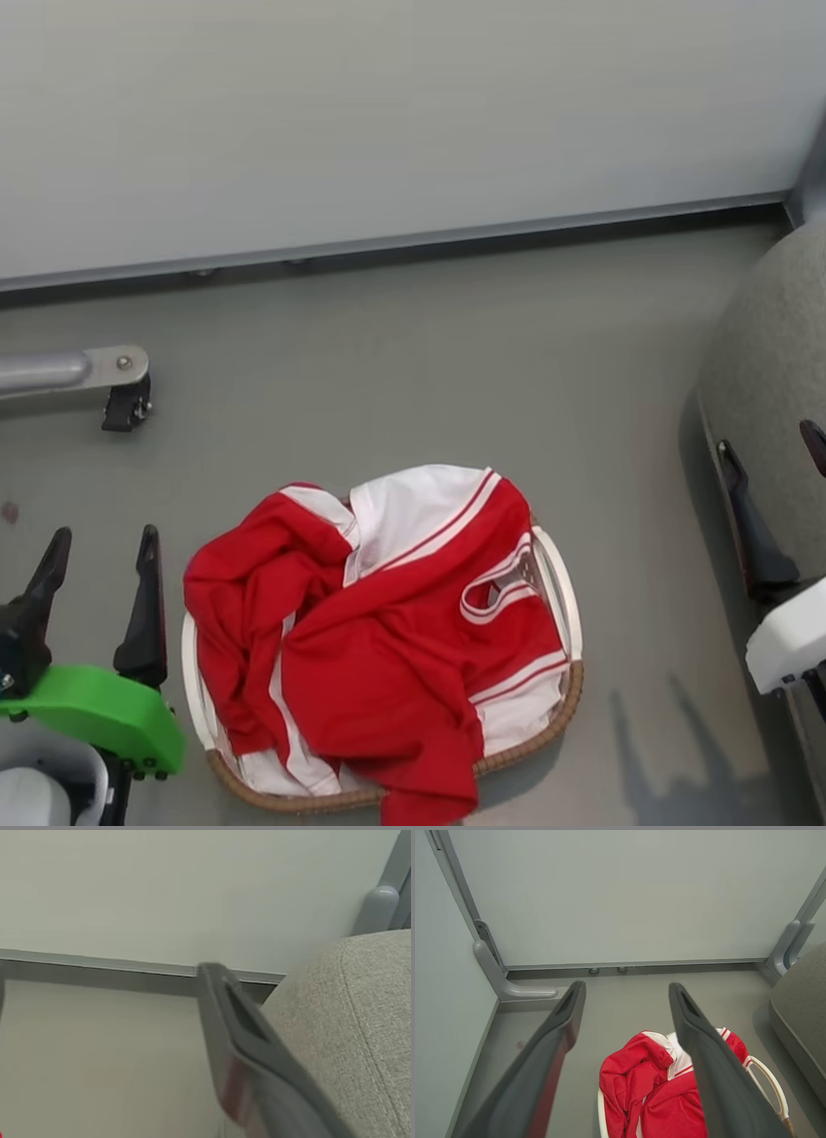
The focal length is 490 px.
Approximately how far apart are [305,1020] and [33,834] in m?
0.40

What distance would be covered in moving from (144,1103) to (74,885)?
0.968ft

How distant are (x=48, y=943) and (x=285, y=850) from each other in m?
0.34

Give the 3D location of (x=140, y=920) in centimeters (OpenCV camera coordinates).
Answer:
(-8.8, -8.6, 66.5)

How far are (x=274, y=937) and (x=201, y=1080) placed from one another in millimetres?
216

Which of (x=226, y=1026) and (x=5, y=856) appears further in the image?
(x=5, y=856)

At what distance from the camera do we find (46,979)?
0.76m

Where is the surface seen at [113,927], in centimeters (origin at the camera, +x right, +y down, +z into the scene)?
(-12.6, -7.7, 66.9)

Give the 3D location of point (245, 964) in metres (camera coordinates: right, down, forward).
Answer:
(0.054, -0.029, 0.730)

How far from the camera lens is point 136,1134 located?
0.60 metres

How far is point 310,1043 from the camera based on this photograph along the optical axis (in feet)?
1.14

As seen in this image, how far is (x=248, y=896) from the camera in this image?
0.65 meters

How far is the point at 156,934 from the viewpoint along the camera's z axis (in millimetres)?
683

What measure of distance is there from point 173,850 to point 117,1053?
287 millimetres

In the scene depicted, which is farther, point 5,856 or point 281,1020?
point 5,856

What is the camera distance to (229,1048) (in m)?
0.09

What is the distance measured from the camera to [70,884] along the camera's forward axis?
2.020 feet

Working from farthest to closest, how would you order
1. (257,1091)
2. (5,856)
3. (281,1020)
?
(5,856) > (281,1020) > (257,1091)

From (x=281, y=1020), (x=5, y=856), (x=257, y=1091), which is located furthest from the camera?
(x=5, y=856)

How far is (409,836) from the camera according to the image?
614 mm

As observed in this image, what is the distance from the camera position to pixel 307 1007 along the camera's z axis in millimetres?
368

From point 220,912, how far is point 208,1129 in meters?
0.27
